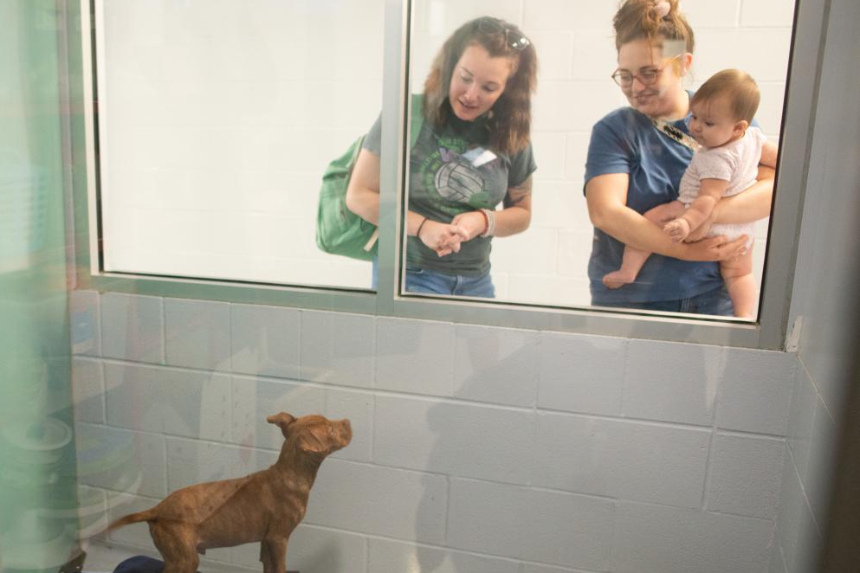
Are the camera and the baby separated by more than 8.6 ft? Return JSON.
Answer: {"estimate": false}
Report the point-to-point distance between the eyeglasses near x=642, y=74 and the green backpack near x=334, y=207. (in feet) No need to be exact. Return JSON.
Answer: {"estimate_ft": 2}
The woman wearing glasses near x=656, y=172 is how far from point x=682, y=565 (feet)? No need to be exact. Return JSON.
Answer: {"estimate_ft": 3}
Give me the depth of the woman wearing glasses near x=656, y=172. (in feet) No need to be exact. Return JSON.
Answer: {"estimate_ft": 7}
